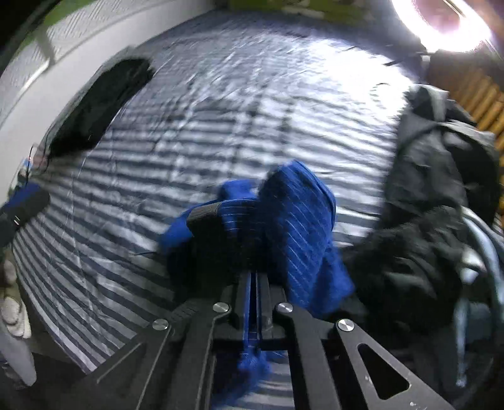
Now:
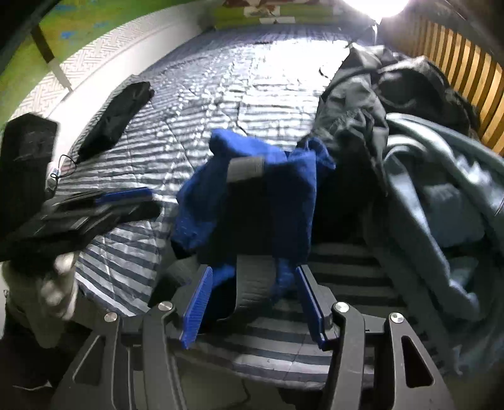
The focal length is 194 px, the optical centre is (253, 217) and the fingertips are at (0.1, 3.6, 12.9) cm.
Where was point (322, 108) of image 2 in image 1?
[396, 169]
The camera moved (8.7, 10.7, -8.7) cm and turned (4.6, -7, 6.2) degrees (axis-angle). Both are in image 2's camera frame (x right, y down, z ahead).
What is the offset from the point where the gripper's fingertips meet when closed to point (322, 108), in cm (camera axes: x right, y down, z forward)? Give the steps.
In image 1: (396, 169)
Lens distortion: too large to triangulate
Estimated depth: about 25.6 cm
Right of the camera: about 10.8 cm
Down from the camera: about -17.1 cm
From the fingertips = (right, down, depth) - fingertips = (10.8, -17.1, 25.6) - (0.1, 3.6, 12.9) = (10.7, -20.7, 12.7) cm
Between the fingers? no
